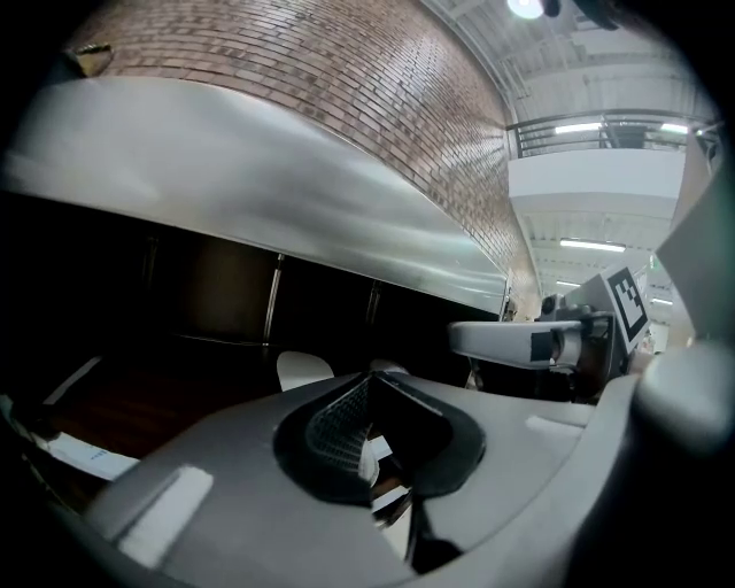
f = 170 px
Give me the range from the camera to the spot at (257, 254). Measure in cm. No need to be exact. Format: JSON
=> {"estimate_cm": 43}
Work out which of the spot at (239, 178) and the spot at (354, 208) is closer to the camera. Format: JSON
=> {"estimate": "spot at (239, 178)"}
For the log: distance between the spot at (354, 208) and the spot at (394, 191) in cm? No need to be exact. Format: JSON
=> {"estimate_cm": 4}
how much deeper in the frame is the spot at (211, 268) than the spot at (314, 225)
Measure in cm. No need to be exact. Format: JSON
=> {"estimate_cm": 27}
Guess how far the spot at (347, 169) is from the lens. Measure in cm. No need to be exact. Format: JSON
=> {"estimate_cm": 9}
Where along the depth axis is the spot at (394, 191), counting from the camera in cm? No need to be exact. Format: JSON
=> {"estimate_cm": 11}
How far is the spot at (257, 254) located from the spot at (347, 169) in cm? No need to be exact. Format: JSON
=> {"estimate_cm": 45}
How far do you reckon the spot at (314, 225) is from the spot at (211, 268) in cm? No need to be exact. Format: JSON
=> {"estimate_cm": 47}
